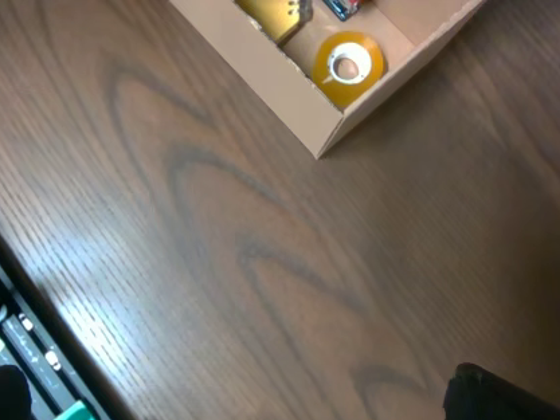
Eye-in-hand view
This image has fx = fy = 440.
**Question:** Turning the photo upside down by flipping it top to bottom, on which side would the box seen at [412, 26] appear, left or right?
**Answer:** right

**Question:** If a marble started at the box seen at [412, 26] and rolled straight toward the right edge of the photo, would it cross the photo's centre line?
**Answer:** no

